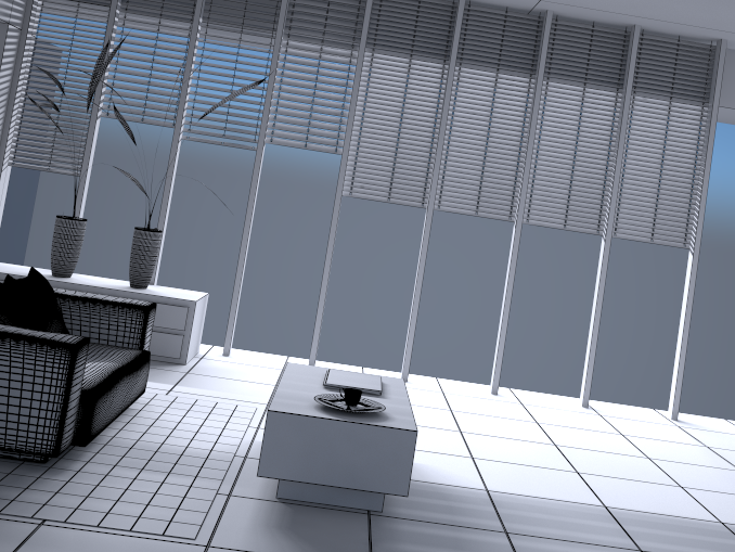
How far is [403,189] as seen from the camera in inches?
298

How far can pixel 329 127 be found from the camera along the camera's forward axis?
296 inches

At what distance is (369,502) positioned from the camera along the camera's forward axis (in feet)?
14.3

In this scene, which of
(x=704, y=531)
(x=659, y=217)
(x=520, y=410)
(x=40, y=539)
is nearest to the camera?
(x=40, y=539)

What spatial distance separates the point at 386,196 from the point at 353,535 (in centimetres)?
390

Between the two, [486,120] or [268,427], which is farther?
[486,120]

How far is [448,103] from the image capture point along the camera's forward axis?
739 cm

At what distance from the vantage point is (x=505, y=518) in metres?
4.52

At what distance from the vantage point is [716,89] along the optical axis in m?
7.41

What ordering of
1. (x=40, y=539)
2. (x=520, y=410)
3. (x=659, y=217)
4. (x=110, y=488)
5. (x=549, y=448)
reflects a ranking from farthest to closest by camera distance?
(x=659, y=217), (x=520, y=410), (x=549, y=448), (x=110, y=488), (x=40, y=539)

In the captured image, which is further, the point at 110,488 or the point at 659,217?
the point at 659,217

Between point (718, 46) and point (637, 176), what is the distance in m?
1.24

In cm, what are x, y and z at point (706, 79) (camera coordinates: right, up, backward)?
(277, 159, -753)

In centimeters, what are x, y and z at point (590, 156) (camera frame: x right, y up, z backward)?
(179, 95, -756)

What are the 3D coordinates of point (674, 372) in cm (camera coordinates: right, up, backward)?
(244, -76, -765)

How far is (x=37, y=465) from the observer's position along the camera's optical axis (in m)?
4.31

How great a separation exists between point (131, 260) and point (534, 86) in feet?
11.0

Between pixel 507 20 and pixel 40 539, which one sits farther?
pixel 507 20

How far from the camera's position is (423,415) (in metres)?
6.43

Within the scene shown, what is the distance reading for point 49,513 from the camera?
3.79 metres

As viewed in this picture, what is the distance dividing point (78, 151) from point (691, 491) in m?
5.03

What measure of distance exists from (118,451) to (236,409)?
123cm

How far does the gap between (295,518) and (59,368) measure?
117cm
